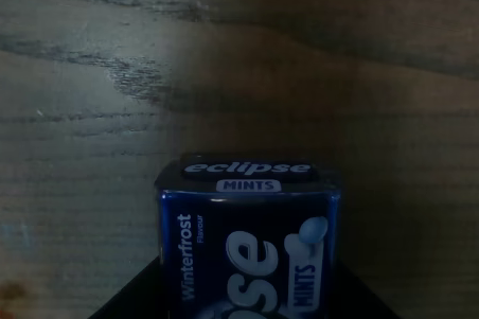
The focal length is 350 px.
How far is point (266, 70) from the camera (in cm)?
8.6
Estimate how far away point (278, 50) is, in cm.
8.5
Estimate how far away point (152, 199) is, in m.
0.09
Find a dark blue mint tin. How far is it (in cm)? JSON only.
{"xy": [248, 209], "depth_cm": 6.7}
